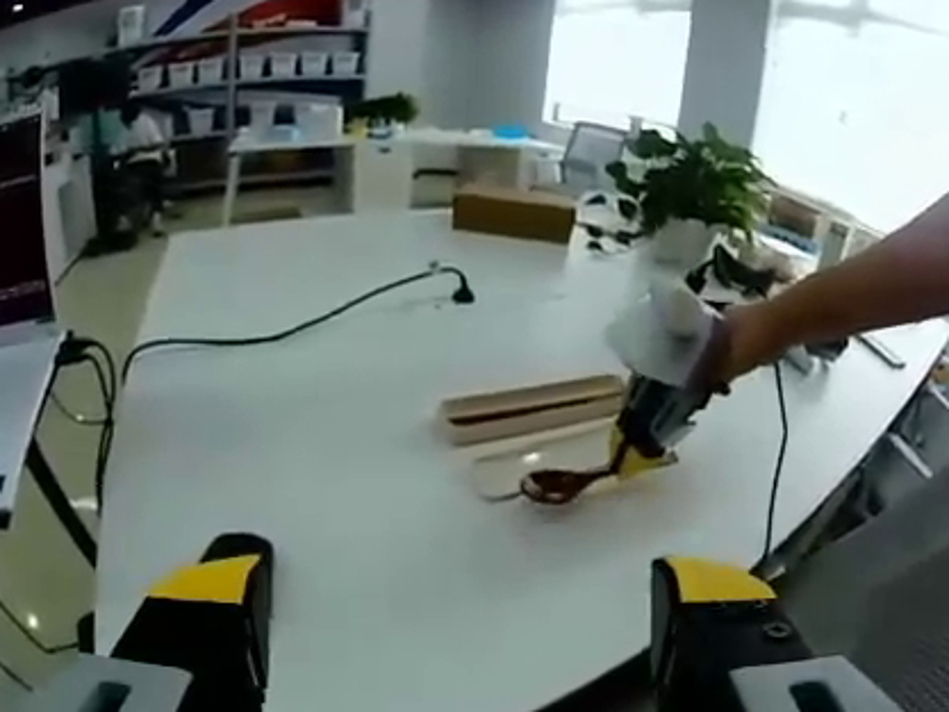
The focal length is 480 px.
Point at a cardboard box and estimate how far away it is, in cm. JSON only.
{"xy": [504, 212], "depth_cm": 116.8}
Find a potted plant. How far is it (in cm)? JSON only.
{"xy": [695, 189], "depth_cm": 105.8}
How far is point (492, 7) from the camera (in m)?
4.973
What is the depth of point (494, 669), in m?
0.288
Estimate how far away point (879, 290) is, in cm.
27.9
